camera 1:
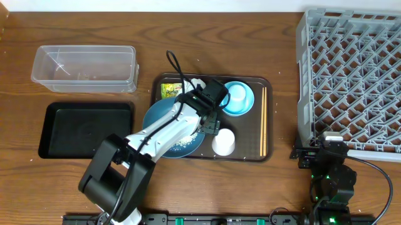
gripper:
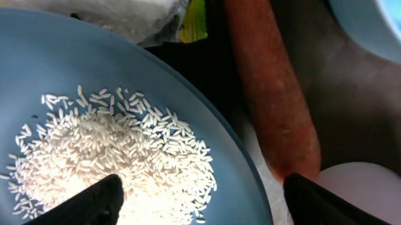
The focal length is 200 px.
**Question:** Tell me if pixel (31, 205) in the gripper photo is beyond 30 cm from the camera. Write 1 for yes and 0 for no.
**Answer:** 0

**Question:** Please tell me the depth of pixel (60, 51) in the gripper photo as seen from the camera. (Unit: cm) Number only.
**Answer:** 9.3

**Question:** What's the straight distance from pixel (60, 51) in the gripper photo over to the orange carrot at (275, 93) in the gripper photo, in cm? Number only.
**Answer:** 10.0

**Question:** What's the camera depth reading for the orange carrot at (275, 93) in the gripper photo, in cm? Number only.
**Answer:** 9.1

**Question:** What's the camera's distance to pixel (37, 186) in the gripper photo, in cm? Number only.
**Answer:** 13.2

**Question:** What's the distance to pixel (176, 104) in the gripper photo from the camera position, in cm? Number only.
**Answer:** 10.9

